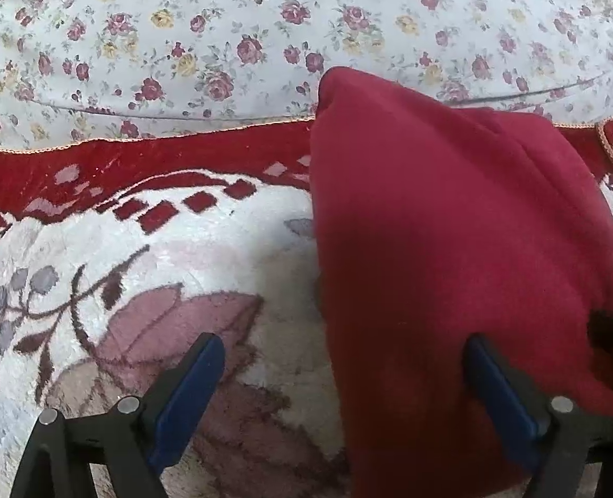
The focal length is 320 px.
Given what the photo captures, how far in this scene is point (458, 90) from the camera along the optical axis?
309 mm

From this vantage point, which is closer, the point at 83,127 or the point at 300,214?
the point at 300,214

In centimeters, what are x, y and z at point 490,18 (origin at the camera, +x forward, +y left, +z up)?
(27.3, -21.6, 28.6)

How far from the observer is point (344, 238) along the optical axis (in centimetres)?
13.7

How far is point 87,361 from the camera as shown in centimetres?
13.7

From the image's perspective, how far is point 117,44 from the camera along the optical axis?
252mm

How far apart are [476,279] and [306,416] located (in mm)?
91

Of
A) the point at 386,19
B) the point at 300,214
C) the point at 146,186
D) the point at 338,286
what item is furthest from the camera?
the point at 386,19

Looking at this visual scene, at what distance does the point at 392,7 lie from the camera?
0.265m

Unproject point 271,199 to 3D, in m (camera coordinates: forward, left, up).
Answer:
(0.221, 0.024, 0.034)

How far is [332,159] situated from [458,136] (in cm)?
7.5

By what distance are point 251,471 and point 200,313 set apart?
8.2 centimetres

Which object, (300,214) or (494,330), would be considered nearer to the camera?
(494,330)

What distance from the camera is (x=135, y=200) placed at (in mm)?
224

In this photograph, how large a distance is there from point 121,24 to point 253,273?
31.9cm

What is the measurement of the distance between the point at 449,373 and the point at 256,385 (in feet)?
0.272

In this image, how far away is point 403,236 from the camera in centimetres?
12.7

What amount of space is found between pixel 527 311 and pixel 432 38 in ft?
1.031

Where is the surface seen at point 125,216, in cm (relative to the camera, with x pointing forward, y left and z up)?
(21.1, 13.4, 2.3)

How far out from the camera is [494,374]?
0.079 m

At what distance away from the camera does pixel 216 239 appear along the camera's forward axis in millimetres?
195

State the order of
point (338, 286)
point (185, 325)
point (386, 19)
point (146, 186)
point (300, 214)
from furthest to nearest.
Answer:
point (386, 19) > point (146, 186) > point (300, 214) > point (185, 325) > point (338, 286)

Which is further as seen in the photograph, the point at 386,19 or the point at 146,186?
the point at 386,19
